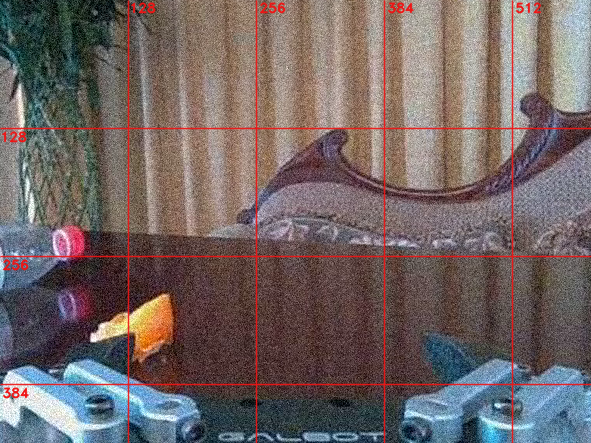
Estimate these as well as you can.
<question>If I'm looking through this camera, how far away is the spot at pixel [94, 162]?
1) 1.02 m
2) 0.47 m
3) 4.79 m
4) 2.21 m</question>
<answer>4) 2.21 m</answer>
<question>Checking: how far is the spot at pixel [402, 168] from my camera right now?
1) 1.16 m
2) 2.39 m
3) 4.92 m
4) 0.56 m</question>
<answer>2) 2.39 m</answer>
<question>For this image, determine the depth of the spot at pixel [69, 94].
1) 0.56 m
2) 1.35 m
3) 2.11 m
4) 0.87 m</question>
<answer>3) 2.11 m</answer>
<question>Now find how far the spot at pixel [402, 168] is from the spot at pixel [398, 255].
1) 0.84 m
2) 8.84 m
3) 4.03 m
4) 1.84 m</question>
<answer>4) 1.84 m</answer>
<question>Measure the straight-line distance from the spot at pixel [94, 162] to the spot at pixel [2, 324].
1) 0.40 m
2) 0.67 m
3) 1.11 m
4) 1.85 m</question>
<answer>4) 1.85 m</answer>
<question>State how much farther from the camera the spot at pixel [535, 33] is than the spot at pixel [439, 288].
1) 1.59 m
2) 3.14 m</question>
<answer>1) 1.59 m</answer>
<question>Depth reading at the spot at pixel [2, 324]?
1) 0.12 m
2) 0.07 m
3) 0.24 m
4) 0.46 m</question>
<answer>4) 0.46 m</answer>
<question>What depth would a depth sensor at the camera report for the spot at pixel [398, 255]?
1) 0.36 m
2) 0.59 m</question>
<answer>2) 0.59 m</answer>
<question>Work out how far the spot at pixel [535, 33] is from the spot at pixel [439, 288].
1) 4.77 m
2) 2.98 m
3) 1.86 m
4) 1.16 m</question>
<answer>3) 1.86 m</answer>
